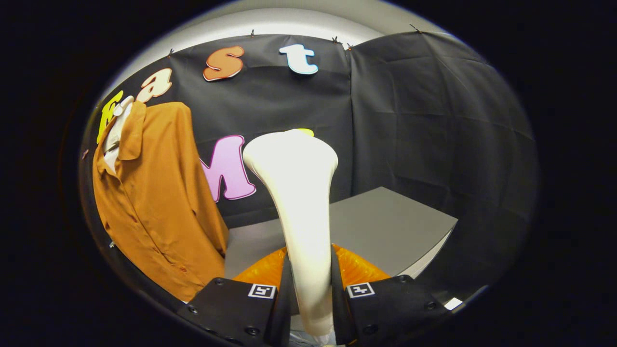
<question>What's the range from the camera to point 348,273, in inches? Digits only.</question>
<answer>3.4</answer>
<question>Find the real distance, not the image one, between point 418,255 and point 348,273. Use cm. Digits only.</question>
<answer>23.5</answer>
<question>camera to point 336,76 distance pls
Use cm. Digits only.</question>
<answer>72.7</answer>
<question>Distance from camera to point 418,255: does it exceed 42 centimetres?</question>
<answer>No</answer>
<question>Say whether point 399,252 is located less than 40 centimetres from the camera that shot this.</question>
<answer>Yes</answer>
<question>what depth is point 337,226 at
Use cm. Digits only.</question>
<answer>35.1</answer>
